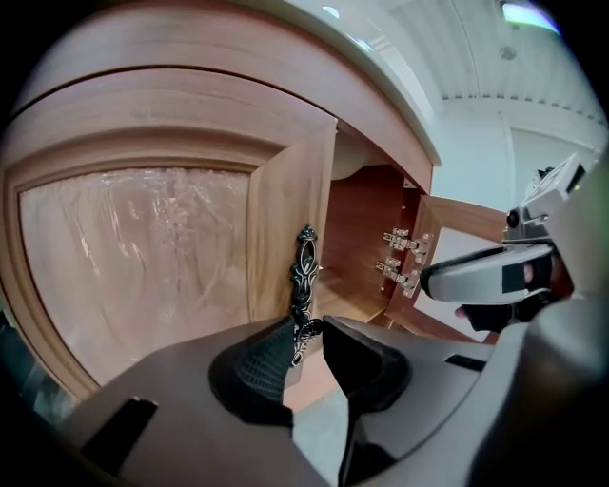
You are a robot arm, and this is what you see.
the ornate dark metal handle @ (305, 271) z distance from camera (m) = 0.100
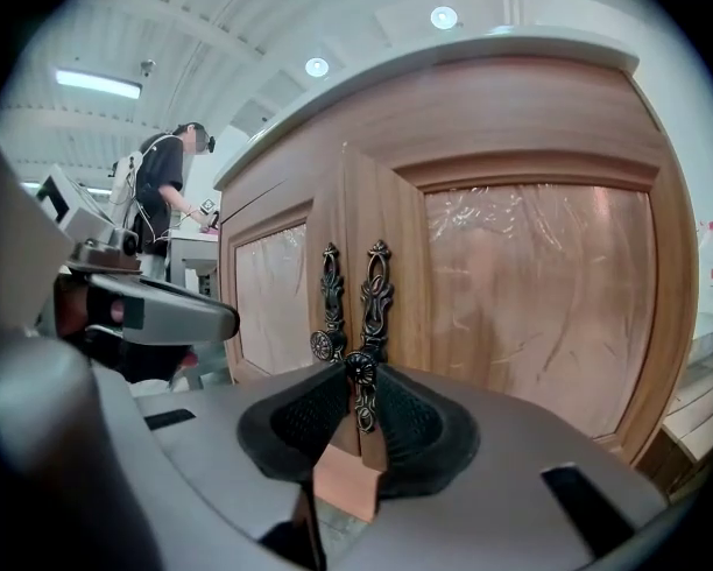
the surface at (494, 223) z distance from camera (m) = 0.095
